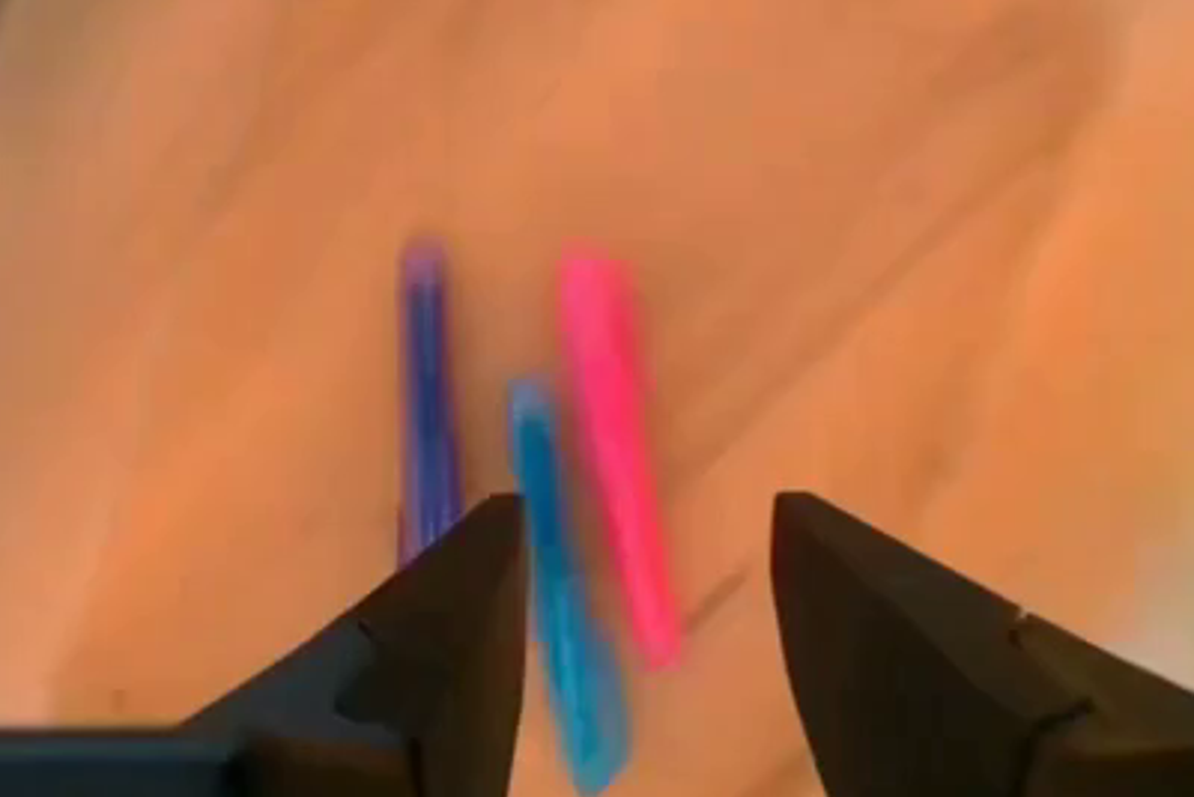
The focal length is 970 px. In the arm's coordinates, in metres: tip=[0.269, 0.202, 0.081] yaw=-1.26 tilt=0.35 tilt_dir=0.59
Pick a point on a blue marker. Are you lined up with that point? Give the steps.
Blue marker: pixel (583, 676)
Spot straight below the gripper: (663, 459)
Offset right in the picture ≈ -0.017 m
Offset up in the picture ≈ -0.046 m
Picture right, in the arm's axes = (cos(yaw), sin(yaw)) = (cos(-1.26), sin(-1.26)) = (0.306, -0.952)
Picture up, in the arm's axes = (-sin(yaw), cos(yaw)) = (0.952, 0.306)
Move = offset right × picture right + offset up × picture up = -0.017 × (0.306, -0.952) + (-0.046) × (0.952, 0.306) = (-0.049, 0.002) m
Target = tip + move = (0.269, 0.202) + (-0.049, 0.002) = (0.220, 0.204) m
Distance to move = √((-0.049)² + 0.002²) = 0.049 m
Lined up (within 0.02 m)? 0.049 ≥ 0.02, so no
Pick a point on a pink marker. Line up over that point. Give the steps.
Pink marker: pixel (598, 302)
Spot straight below the gripper: (663, 459)
Offset right in the picture ≈ -0.013 m
Offset up in the picture ≈ 0.034 m
Picture right, in the arm's axes = (cos(yaw), sin(yaw)) = (cos(-1.26), sin(-1.26)) = (0.306, -0.952)
Picture up, in the arm's axes = (-sin(yaw), cos(yaw)) = (0.952, 0.306)
Move = offset right × picture right + offset up × picture up = -0.013 × (0.306, -0.952) + 0.034 × (0.952, 0.306) = (0.028, 0.023) m
Target = tip + move = (0.269, 0.202) + (0.028, 0.023) = (0.297, 0.225) m
Distance to move = √(0.028² + 0.023²) = 0.036 m
Already lined up (within 0.02 m)? 0.036 ≥ 0.02, so no
